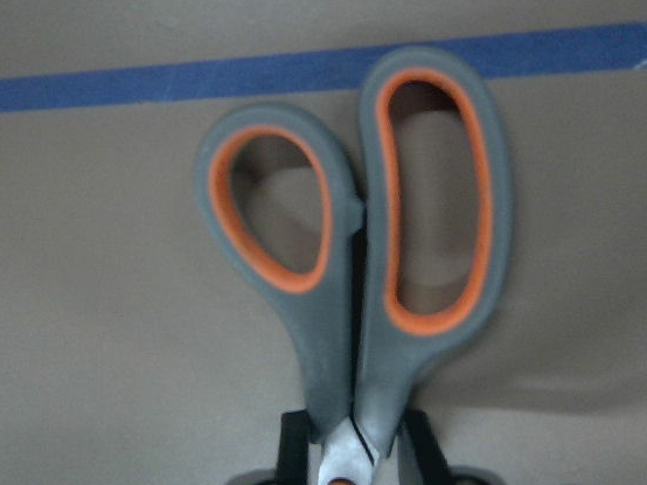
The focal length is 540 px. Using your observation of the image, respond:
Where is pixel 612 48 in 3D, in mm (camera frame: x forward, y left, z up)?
(125, -66, 44)

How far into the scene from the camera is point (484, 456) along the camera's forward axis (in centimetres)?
15.3

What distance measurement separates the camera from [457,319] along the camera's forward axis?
139 millimetres

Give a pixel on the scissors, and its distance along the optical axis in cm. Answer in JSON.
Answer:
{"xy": [369, 281], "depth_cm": 14.0}

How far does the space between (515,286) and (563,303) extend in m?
0.01

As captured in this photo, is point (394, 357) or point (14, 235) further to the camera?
point (14, 235)

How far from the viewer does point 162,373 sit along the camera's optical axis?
17.1 centimetres

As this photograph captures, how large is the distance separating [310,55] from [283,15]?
0.01 m

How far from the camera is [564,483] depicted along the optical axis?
0.15 m

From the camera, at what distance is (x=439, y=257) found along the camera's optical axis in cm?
14.4

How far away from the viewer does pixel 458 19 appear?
0.13 meters

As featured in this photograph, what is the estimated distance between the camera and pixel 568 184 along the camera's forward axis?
133 millimetres

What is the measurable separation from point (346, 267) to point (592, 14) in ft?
0.27

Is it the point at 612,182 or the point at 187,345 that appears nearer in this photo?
the point at 612,182

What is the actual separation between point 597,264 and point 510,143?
0.04 metres

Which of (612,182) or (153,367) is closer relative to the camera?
(612,182)

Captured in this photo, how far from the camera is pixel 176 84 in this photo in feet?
0.49

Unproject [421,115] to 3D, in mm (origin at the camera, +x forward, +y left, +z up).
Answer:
(137, -25, 32)
